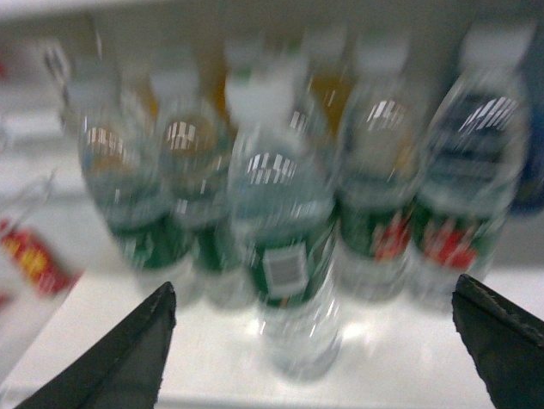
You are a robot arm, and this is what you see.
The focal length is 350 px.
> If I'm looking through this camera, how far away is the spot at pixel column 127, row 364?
about 7.2 centimetres
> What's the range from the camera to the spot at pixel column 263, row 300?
about 19.8 centimetres
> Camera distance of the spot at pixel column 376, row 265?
about 28.0 centimetres
